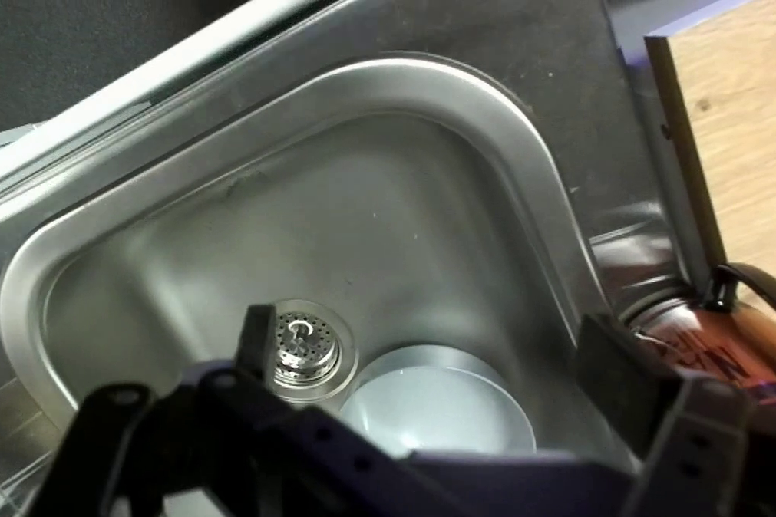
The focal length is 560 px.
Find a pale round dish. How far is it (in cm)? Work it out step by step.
Pixel: (434, 411)
Endpoints: (345, 401), (514, 398)
Apparent size = √((514 - 345)² + (401 - 398)²) = 169 px
Actual size ≈ 15.0 cm
Distance = focal length · actual size / apparent size = 560 · 15.0 / 169 = 49.7 cm
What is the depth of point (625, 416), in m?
0.134
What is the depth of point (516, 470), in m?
0.093
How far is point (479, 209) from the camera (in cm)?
46.2
